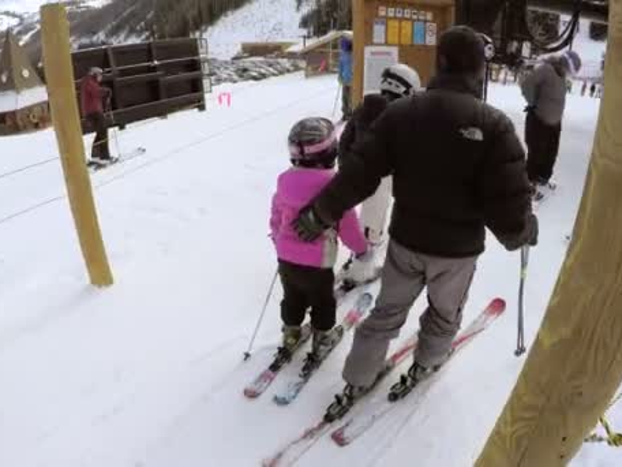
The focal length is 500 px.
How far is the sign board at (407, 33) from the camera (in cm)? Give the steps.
Endpoints: (406, 19), (406, 44)
Physical span: about 28.9 cm
Span in the image = 44 - 19 = 25 px
Distance from the camera = focal length * physical span / span in the image = 500 * 28.9 / 25 = 578.0 cm
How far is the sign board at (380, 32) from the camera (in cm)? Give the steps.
Endpoints: (379, 18), (378, 43)
Physical span: about 28.7 cm
Span in the image = sqrt((379 - 378)^2 + (43 - 18)^2) = 25 px
Distance from the camera = focal length * physical span / span in the image = 500 * 28.7 / 25 = 574.0 cm
